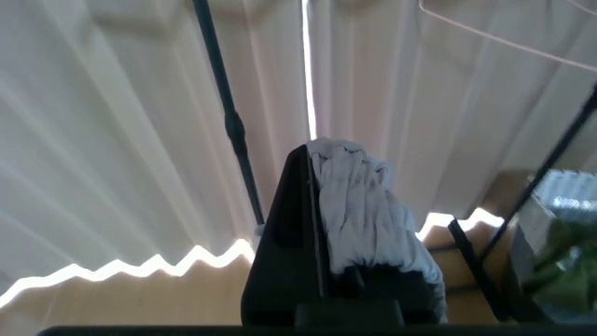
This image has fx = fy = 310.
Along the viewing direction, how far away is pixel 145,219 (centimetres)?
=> 101.7 centimetres
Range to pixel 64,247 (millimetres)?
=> 1117 millimetres
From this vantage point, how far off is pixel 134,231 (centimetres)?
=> 104.7 centimetres
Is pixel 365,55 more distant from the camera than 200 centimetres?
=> Nope
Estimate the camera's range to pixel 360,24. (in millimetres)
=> 635 millimetres
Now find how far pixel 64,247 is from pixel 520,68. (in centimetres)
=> 154.0 centimetres
